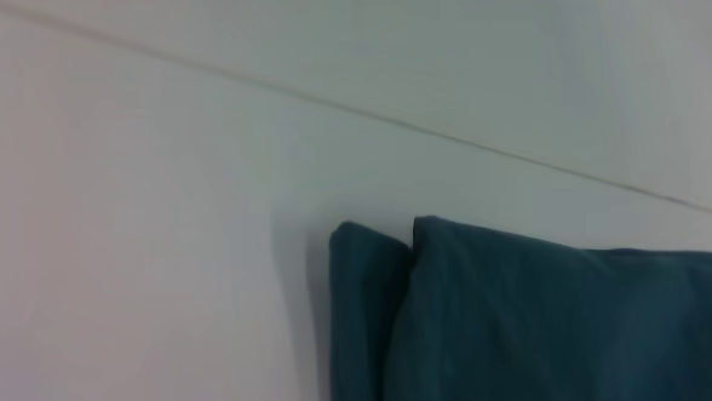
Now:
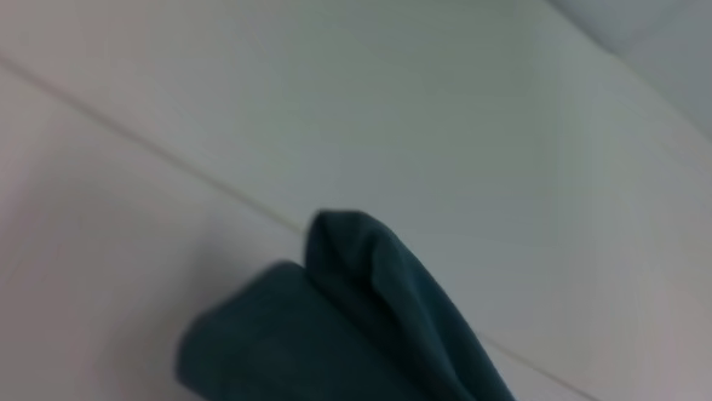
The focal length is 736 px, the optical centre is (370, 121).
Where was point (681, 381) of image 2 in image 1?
[703, 150]
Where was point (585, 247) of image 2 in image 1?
[567, 37]
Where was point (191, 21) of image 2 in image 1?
out of view
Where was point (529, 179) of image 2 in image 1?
out of view
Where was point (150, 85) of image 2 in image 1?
out of view
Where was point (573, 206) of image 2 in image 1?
out of view
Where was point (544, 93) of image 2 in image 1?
out of view
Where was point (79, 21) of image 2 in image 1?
out of view
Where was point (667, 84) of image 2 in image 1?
out of view
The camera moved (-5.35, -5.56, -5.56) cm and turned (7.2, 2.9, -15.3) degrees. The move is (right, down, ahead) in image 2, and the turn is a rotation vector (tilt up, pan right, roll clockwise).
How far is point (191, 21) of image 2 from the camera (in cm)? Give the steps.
Same point in image 1: out of view, so can't triangulate
Depth: about 39.6 cm
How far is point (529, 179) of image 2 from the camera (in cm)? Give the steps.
Same point in image 1: out of view, so can't triangulate
Depth: about 56.2 cm
